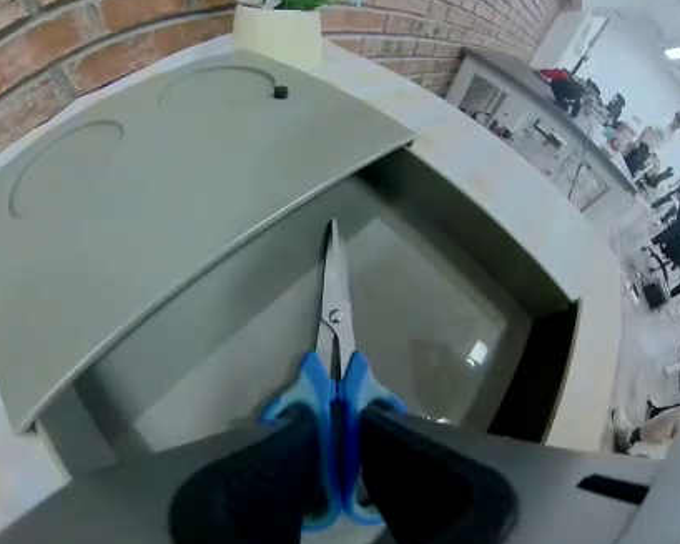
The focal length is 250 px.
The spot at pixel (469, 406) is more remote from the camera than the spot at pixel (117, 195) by 3.3 cm.
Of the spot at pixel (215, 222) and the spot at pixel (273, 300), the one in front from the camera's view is the spot at pixel (215, 222).
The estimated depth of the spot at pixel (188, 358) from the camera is 10.7 cm.
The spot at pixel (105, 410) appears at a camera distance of 8.4 cm.
